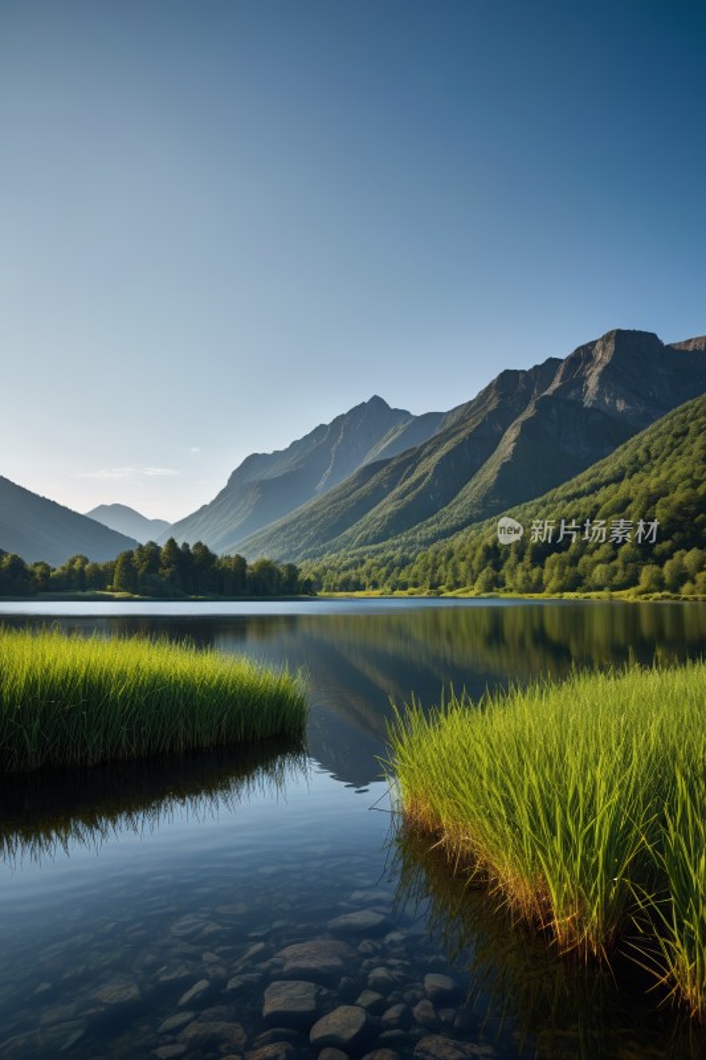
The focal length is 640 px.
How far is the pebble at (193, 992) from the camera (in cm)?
647.3
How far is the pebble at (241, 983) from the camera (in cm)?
662.1
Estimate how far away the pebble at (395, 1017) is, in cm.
604.7
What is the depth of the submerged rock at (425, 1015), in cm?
611.9
